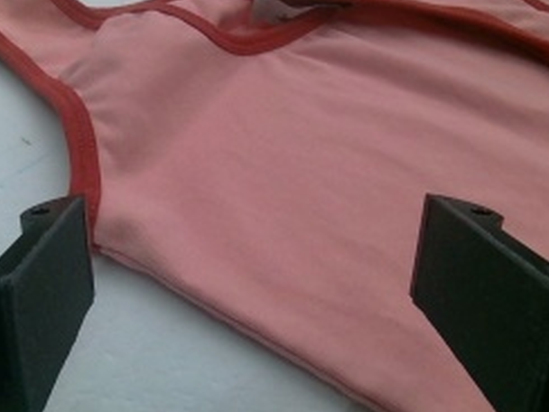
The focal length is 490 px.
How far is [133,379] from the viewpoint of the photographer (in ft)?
0.391

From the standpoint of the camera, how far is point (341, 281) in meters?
0.151

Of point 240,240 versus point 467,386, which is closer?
point 467,386

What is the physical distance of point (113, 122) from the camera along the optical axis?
175 mm

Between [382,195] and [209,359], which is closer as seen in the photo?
[209,359]

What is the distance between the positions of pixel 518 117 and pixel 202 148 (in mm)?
138

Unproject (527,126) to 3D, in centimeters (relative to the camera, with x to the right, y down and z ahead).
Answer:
(10.5, -3.3, 22.0)

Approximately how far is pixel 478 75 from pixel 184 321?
0.188 meters

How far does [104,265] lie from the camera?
0.142 m

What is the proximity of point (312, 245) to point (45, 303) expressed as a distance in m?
0.097

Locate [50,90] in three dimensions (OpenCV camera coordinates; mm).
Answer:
(-87, -45, 179)

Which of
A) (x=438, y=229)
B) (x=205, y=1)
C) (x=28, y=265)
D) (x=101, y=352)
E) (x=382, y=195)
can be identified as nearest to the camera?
(x=28, y=265)

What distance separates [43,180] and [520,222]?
166 mm

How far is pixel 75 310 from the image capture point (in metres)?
0.088

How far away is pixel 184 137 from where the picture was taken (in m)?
0.186

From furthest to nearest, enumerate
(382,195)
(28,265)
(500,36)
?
(500,36)
(382,195)
(28,265)

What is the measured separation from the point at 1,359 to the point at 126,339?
0.064 metres

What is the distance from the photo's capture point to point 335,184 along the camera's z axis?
179 millimetres

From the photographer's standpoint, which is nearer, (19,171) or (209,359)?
(209,359)

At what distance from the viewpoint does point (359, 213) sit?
0.561 feet

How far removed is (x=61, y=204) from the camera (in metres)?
0.090

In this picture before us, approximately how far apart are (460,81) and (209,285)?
163mm

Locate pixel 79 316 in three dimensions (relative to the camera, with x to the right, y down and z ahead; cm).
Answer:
(-3.8, 2.1, 8.9)
